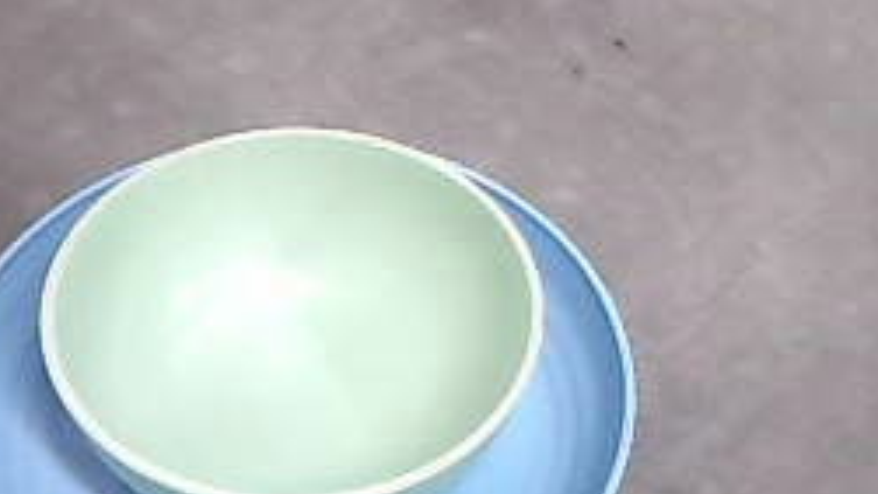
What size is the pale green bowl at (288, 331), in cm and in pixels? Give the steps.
Real size ≈ 13.8 cm
Edge pixels: (131, 484), (450, 164)
Apparent size = √((450 - 131)² + (484 - 164)²) = 452 px
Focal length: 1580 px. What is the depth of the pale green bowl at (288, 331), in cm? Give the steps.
Distance = focal length × real size / apparent size = 1580 × 13.8 / 452 = 48.2 cm
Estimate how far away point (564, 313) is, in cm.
51.3
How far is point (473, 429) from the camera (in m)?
0.460
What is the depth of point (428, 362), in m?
0.488
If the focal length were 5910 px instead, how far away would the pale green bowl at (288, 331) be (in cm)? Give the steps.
Distance = focal length × real size / apparent size = 5910 × 13.8 / 452 = 180.4 cm
